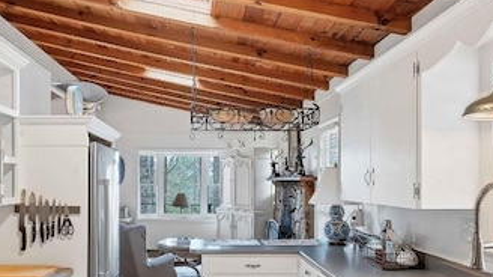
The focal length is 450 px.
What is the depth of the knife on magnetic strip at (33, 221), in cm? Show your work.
Edges: (33, 192), (33, 244)
Physical span ≈ 32.7 cm
Apparent span = 244 − 192 = 52 px
Depth = focal length × physical span ÷ apparent span = 450 × 32.7 ÷ 52 = 283.0 cm
